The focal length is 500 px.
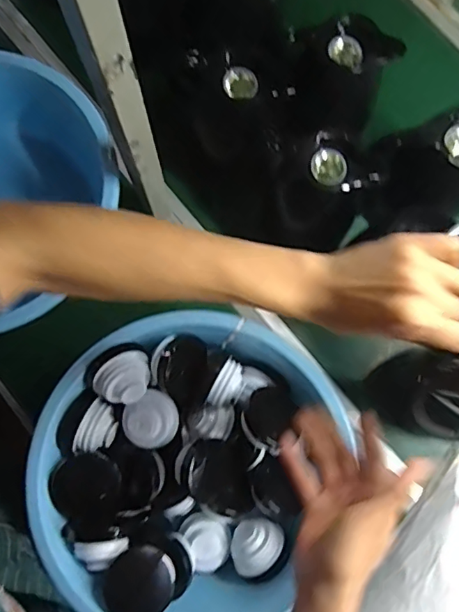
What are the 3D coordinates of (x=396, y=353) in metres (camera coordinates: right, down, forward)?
(0.233, 0.066, 0.703)

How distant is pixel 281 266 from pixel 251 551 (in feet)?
1.320

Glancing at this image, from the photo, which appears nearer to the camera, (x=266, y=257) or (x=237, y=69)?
(x=266, y=257)

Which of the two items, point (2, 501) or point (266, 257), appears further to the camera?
point (2, 501)

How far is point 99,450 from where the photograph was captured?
2.002ft

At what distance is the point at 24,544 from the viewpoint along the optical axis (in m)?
0.539

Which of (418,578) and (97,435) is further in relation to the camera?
(97,435)

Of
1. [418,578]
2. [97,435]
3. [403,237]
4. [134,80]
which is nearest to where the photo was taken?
[403,237]

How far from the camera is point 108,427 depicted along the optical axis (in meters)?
0.604

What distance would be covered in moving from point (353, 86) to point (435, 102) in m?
0.116

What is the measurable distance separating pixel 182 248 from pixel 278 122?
360 millimetres

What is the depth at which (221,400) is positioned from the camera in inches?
24.10

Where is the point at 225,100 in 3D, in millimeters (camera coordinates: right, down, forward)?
(-6, -265, 653)

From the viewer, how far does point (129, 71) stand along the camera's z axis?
1.394 feet

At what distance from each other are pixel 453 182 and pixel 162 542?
568 mm

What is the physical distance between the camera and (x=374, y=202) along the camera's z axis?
2.101 ft

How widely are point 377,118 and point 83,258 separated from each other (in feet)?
1.708

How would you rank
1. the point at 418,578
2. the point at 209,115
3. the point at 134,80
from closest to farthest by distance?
the point at 134,80 < the point at 418,578 < the point at 209,115

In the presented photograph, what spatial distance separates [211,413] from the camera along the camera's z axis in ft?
2.086

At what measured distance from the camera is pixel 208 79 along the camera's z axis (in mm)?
636

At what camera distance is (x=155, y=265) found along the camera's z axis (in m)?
0.360

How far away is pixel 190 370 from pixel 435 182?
382 mm

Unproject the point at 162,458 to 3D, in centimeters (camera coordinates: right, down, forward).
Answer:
(-8.4, 19.0, 62.2)
